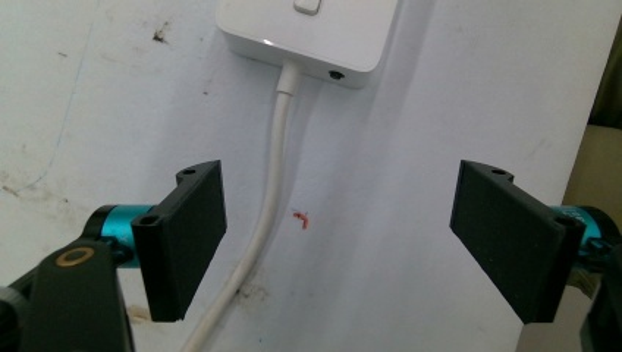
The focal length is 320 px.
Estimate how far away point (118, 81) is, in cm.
18.8
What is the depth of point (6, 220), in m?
0.189
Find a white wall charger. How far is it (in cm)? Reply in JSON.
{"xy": [327, 33], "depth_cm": 15.8}
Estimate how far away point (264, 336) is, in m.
0.190
